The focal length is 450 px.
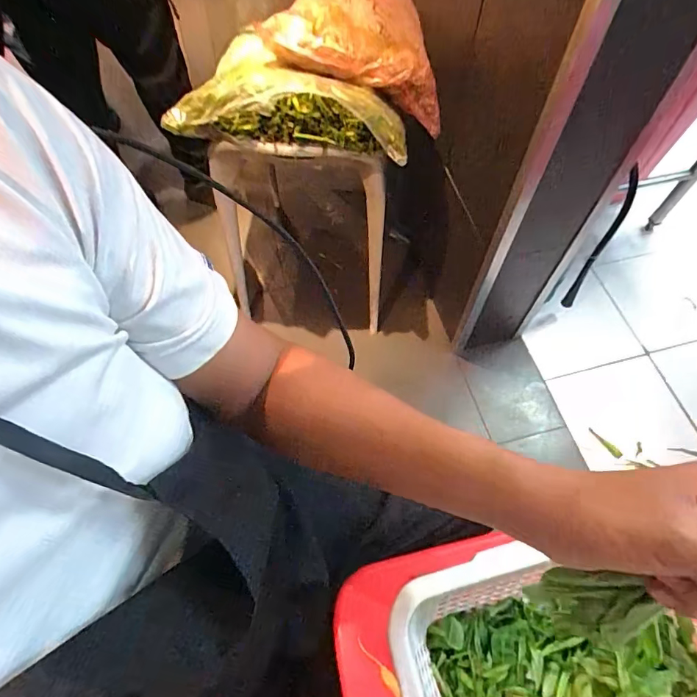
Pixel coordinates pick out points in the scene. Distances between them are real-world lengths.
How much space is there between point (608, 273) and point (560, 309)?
23.3cm

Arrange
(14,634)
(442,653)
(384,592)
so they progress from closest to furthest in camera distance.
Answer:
(14,634)
(442,653)
(384,592)

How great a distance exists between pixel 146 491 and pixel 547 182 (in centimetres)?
95.5

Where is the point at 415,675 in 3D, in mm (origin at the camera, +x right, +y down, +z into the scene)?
(51, 251, 347)

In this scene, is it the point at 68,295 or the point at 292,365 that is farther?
the point at 292,365

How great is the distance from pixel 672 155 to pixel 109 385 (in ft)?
5.46

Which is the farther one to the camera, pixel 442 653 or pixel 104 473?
pixel 442 653

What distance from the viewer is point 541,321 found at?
136.2 centimetres

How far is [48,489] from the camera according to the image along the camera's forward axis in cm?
20.5

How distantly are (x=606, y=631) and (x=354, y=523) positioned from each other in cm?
31.5

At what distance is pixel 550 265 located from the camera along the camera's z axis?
1.11 metres

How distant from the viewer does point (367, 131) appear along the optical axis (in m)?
0.81

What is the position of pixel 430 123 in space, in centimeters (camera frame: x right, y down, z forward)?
(15.9, -43.5, 87.6)

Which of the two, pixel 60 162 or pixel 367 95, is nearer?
pixel 60 162

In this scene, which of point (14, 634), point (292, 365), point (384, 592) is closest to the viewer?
point (14, 634)

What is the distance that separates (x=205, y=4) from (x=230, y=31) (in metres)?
0.08

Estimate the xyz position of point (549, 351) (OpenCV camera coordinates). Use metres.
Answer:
(0.601, 0.010, 1.353)

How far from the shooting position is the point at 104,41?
3.746ft

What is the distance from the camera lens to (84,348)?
0.694ft

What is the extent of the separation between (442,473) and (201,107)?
0.80m

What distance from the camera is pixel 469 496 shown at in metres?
0.29

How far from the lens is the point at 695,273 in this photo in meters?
1.45

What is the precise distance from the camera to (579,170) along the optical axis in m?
0.88
